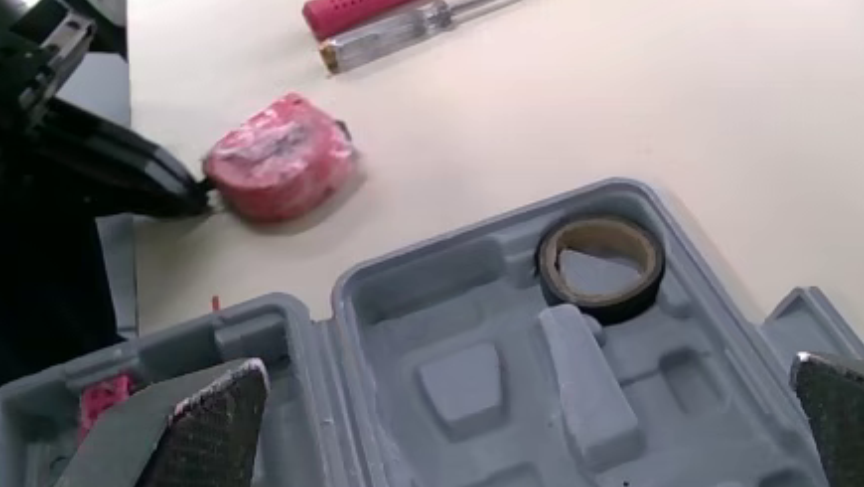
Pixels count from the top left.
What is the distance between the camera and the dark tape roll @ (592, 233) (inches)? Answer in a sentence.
From where the picture was taken, the dark tape roll @ (592, 233) is about 10.8 in away.
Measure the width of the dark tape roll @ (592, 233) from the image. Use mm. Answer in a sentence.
The dark tape roll @ (592, 233) is roughly 42 mm across.
